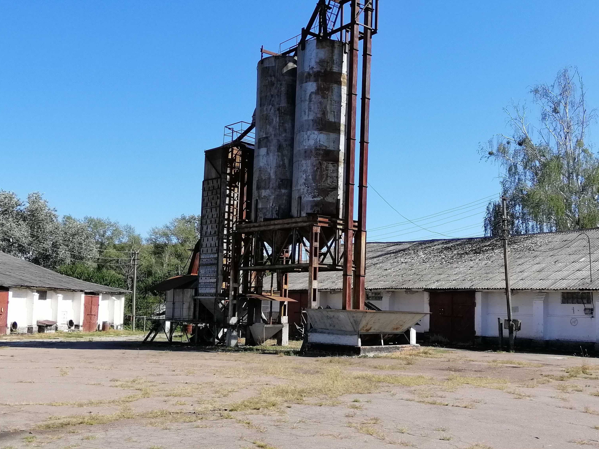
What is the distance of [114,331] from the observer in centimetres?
4560

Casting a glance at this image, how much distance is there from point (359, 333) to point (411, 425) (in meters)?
14.4

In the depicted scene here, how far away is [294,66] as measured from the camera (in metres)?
28.1

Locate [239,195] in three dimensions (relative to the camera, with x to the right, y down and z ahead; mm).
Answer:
(-2762, -1334, 30159)

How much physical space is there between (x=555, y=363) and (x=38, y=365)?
16.9 m

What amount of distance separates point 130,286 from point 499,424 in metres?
62.1

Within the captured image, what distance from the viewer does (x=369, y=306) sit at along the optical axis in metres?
29.8

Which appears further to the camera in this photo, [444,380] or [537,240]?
[537,240]

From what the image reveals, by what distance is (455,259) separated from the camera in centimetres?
3704

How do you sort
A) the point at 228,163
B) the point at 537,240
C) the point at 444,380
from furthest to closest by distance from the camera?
the point at 537,240 > the point at 228,163 > the point at 444,380

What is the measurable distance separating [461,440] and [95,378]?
9840 millimetres

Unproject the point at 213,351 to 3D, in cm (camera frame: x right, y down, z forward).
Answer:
(-358, 531, 2683)

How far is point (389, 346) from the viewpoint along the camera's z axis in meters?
24.8

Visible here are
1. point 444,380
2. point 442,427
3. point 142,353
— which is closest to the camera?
point 442,427

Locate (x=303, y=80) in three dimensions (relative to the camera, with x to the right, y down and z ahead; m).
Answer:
(0.17, -5.90, 26.75)

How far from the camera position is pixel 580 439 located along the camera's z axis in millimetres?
8377

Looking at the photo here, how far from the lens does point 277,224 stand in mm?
26355

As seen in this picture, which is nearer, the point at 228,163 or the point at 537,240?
the point at 228,163

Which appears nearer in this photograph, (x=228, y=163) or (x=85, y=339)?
(x=228, y=163)

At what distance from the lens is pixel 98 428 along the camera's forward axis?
8.77 meters

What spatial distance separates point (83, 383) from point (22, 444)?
6.52 metres

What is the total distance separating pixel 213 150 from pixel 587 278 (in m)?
18.2

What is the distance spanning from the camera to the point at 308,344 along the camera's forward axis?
81.5 ft
